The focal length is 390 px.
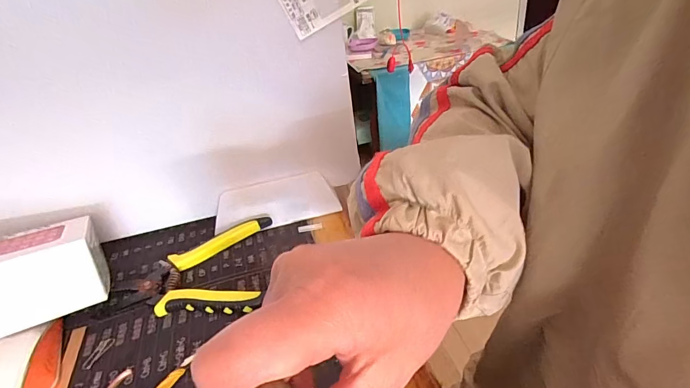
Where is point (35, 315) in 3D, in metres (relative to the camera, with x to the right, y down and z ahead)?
(-0.232, 0.091, 0.289)

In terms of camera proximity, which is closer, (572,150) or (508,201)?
(508,201)

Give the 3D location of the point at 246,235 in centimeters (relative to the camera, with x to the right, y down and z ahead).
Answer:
(-10.1, 4.3, 39.6)

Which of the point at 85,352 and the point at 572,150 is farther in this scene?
the point at 85,352

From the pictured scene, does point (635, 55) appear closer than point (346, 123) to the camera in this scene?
Yes

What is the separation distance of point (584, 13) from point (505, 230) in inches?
5.09

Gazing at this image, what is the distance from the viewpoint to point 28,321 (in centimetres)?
28.8

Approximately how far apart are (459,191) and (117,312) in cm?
31.2

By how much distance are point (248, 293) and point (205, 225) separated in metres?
0.14

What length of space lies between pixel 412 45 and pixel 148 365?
1.74 m

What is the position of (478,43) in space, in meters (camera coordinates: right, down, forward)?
(0.586, -0.660, 1.698)

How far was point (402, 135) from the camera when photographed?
6.110 ft

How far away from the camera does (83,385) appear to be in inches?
11.26

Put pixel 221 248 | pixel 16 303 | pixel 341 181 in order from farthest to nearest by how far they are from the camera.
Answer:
pixel 341 181, pixel 221 248, pixel 16 303

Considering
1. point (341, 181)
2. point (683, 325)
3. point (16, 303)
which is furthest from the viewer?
point (341, 181)

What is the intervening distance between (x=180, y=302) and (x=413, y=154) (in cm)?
23.6

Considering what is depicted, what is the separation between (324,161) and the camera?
424 millimetres

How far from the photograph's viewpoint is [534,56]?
26.6 centimetres

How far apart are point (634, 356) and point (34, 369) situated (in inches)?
15.43

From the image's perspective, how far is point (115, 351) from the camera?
306 mm

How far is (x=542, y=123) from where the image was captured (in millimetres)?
239

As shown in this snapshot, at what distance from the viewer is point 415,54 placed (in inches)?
63.75

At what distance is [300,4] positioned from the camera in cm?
33.5
